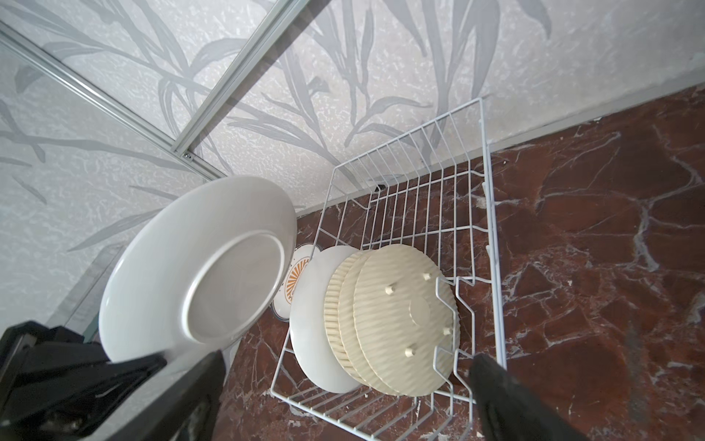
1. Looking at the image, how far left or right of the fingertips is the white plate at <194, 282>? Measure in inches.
4.7 in left
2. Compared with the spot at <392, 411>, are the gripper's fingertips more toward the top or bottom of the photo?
top
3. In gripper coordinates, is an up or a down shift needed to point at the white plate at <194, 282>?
down
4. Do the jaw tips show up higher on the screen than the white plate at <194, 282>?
no
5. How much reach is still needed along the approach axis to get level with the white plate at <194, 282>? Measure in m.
0.091 m
